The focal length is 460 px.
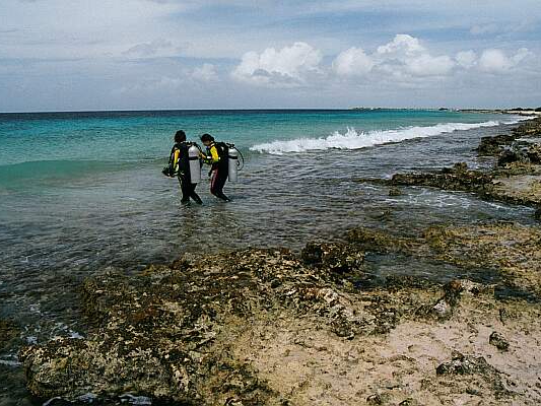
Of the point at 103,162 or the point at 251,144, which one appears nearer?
the point at 103,162

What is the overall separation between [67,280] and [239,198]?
275 inches

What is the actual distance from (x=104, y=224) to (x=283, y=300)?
6.25 meters

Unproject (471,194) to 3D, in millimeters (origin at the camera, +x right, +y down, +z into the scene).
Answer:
(5842, -251, 13243)

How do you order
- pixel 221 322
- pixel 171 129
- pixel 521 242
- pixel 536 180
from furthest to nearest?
pixel 171 129
pixel 536 180
pixel 521 242
pixel 221 322

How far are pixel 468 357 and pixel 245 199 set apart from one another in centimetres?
951

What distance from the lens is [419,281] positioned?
22.1 ft

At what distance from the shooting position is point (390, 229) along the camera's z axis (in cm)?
967

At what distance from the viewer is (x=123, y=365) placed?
460 centimetres

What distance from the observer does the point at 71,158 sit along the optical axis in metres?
25.1

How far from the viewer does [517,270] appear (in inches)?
281

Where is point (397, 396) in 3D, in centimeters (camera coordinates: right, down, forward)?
(114, 174, 410)

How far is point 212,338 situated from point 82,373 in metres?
1.33

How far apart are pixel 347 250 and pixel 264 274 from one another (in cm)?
162

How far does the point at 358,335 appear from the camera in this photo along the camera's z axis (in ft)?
16.7

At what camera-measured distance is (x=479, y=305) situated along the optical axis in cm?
583

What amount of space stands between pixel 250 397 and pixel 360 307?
2043 mm

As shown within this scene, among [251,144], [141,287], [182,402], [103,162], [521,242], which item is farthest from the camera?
[251,144]

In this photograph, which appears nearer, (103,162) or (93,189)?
(93,189)

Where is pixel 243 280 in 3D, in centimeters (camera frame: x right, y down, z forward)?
(-38, 108, 640)

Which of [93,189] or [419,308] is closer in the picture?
[419,308]

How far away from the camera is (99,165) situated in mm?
22190

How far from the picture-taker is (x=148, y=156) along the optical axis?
26.1m
